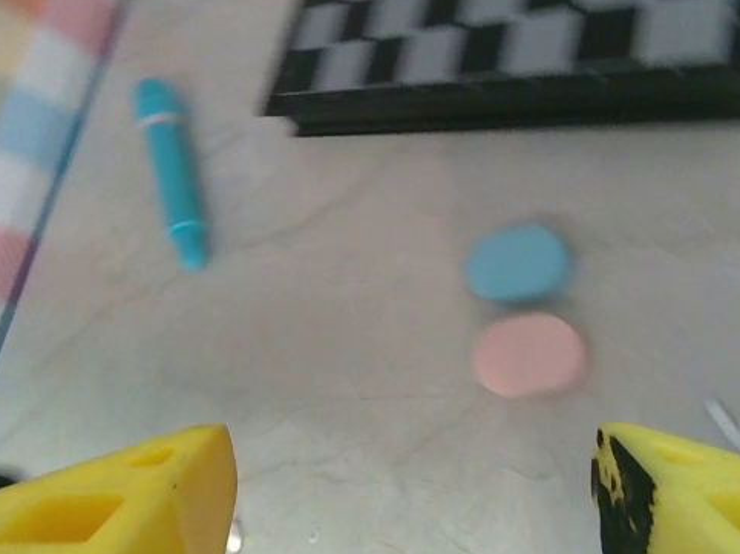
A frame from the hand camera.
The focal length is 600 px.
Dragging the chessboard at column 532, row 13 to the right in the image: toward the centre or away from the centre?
away from the centre
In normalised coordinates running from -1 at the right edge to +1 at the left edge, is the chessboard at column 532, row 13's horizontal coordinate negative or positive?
negative
